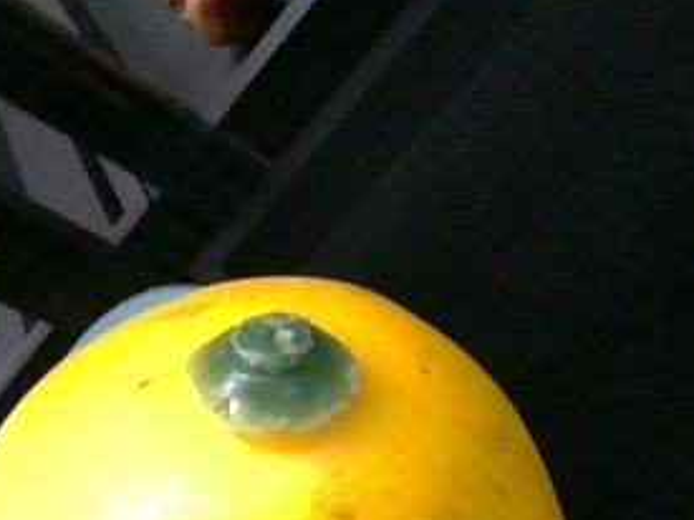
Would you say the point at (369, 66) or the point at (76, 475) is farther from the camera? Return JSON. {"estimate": "point at (369, 66)"}
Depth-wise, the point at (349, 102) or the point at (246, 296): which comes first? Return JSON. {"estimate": "point at (246, 296)"}
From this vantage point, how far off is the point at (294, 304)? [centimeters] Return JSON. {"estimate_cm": 8.2}
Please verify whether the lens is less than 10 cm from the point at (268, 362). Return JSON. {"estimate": true}
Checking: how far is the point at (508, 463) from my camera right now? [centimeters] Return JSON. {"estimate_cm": 7.6}
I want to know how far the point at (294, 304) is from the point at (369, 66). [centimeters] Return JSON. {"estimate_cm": 69.4}
